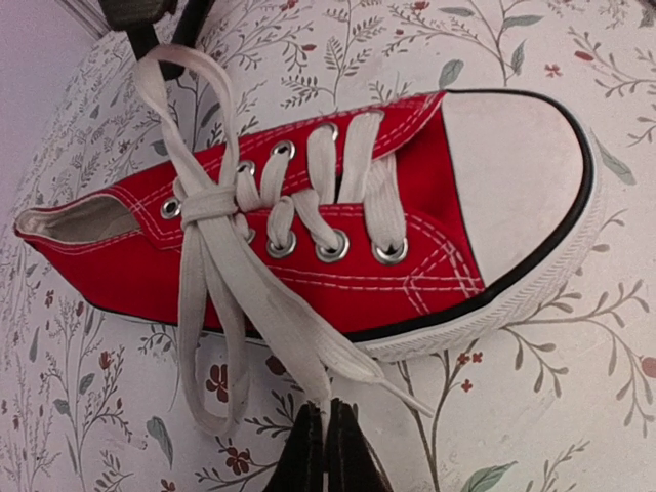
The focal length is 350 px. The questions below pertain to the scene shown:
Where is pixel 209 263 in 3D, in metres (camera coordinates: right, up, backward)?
(-0.036, -0.007, -0.105)

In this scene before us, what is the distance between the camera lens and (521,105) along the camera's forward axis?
88mm

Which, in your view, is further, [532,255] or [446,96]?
[446,96]

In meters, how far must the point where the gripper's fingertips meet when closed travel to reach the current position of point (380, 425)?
0.03

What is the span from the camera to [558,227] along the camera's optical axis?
77mm

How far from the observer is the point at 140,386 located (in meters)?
0.16

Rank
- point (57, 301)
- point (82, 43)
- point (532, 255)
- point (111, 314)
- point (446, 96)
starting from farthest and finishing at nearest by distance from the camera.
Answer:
point (82, 43) → point (57, 301) → point (111, 314) → point (446, 96) → point (532, 255)

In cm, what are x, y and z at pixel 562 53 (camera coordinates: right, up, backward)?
(12.5, 9.9, -13.7)

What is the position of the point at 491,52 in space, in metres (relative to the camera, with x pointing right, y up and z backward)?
(0.089, 0.100, -0.153)

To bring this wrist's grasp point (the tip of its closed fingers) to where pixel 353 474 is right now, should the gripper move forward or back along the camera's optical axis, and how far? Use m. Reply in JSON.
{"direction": "back", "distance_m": 0.034}

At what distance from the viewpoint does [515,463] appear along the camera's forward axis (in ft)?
0.29

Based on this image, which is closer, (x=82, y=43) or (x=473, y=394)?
(x=473, y=394)

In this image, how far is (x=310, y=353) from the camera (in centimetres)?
9.6

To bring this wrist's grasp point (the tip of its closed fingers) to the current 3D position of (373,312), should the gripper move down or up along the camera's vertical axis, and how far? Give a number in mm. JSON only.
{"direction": "up", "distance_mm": 32}

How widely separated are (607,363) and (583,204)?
0.06 metres

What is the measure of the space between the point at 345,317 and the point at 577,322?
0.08m

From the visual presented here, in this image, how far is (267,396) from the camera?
13.2cm

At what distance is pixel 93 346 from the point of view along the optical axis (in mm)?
183

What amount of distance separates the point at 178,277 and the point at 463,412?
11.0 centimetres

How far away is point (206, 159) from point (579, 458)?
17.5cm

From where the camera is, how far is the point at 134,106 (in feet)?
0.91

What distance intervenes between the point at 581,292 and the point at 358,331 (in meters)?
0.08

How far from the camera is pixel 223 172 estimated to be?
118 millimetres

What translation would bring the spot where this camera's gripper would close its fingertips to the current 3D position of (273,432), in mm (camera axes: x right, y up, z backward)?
(-21, -25, -32)

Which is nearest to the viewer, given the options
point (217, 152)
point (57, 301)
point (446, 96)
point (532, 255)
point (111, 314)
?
point (532, 255)

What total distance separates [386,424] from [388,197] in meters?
0.08

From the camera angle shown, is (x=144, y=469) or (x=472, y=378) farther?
(x=144, y=469)
